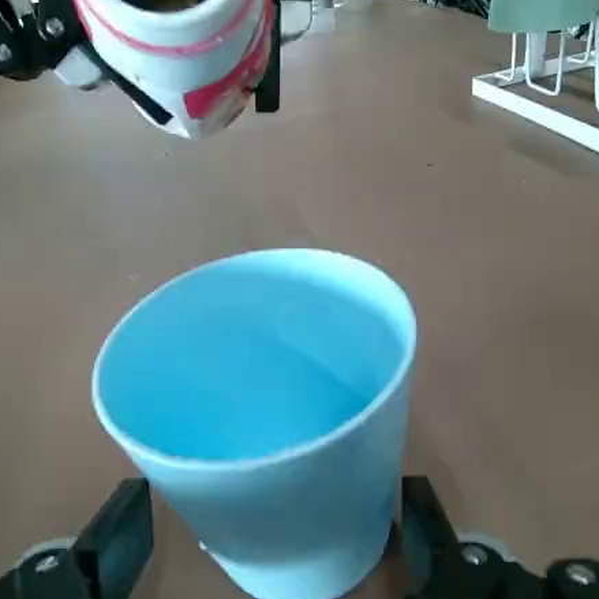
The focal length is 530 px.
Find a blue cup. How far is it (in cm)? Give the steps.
Position in the image: (250, 384)
Opposite edges: (183, 275), (389, 522)
Apparent size = √((389 - 183)² + (522 - 275)²) = 322 px
Real size ≈ 9.2 cm
Distance = focal length × real size / apparent size = 530 × 9.2 / 322 = 15.1 cm
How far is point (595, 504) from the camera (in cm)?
16.5
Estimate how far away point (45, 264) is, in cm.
35.6
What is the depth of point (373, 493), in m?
0.129
